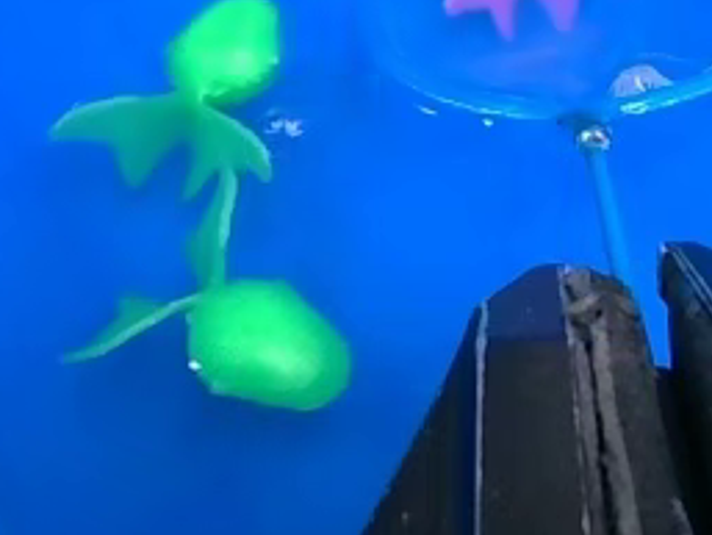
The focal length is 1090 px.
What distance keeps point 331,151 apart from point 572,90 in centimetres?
4.2

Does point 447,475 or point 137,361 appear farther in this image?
point 137,361

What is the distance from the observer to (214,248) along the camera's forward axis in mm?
171

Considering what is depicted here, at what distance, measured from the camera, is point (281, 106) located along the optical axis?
187mm

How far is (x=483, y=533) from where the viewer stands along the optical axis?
0.06 metres

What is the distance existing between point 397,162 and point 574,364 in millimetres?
110

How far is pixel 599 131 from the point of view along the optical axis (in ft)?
0.59

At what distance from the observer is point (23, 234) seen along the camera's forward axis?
7.01 inches

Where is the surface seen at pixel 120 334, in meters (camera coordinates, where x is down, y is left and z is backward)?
(0.009, 0.033, -0.167)

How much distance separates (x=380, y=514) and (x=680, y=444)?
20 millimetres

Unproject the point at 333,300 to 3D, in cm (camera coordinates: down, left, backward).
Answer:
(0.5, 0.3, -16.8)

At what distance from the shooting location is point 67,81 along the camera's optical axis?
0.634ft

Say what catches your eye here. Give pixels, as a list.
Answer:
- net [574,20]

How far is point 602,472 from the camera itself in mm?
66

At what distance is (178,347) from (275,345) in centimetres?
2.0

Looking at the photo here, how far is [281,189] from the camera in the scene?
0.18 metres

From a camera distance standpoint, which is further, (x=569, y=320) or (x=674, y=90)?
(x=674, y=90)
